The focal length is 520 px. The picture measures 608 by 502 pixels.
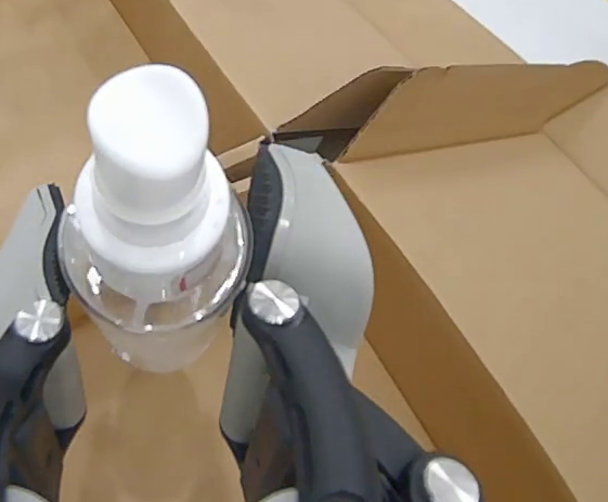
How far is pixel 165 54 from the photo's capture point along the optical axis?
338 mm

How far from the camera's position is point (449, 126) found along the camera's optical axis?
0.312 meters

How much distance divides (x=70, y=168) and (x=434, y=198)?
219 mm

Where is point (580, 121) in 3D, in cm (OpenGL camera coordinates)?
(19.0, 9.1, -39.8)

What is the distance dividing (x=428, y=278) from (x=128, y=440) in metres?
0.163

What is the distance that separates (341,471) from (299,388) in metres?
0.013

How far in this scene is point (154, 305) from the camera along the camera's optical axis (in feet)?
0.312

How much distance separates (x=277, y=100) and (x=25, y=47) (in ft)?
0.716

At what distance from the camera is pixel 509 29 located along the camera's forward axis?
4.764 feet

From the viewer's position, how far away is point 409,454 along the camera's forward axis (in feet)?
0.277

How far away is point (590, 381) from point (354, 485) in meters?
0.228

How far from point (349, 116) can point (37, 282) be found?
8.40 inches

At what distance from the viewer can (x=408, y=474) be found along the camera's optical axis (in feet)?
0.263

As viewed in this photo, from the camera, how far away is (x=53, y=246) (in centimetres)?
9.8

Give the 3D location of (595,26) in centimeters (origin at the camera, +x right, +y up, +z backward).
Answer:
(80.1, 62.0, -154.3)

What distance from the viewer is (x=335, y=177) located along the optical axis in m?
0.267

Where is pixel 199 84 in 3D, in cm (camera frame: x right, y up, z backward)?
(-6.6, 10.5, -31.4)

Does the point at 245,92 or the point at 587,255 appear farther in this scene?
the point at 587,255

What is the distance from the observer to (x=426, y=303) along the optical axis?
0.832 feet
